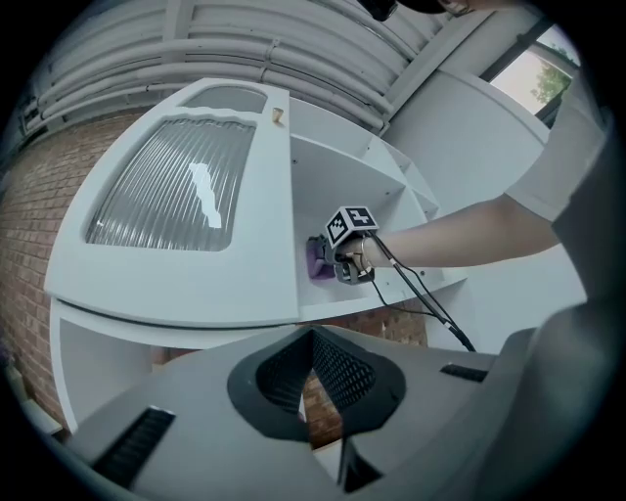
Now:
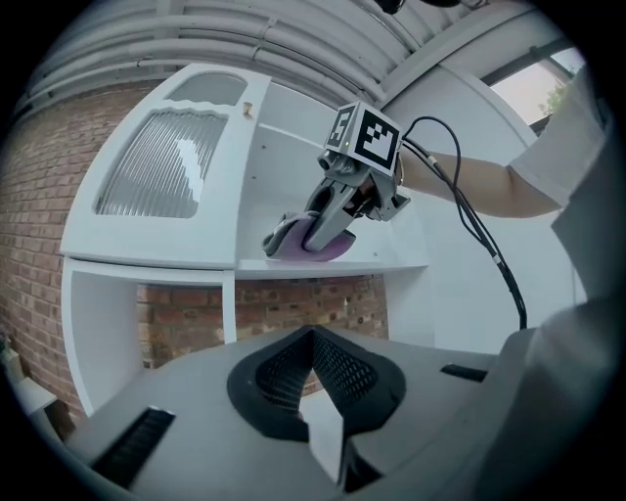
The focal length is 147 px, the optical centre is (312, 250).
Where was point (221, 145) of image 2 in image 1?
[254, 155]
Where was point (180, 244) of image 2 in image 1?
[211, 294]
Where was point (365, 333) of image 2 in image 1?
hidden
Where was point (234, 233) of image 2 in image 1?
[292, 272]
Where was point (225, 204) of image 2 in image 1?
[273, 229]
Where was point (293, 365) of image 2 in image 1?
on the gripper
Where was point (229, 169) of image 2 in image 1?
[270, 184]
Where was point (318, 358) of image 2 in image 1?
on the gripper
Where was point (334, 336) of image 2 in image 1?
on the gripper
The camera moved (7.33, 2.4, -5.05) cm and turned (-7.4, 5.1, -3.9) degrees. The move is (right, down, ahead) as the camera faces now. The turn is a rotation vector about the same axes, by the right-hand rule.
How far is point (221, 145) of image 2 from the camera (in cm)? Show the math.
Match in image 1: (254, 155)
Lens distortion: too large to triangulate
Depth by eye ≈ 20.0 cm
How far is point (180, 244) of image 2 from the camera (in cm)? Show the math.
Match in image 1: (211, 294)
Lens distortion: too large to triangulate
Depth by eye ≈ 14.6 cm
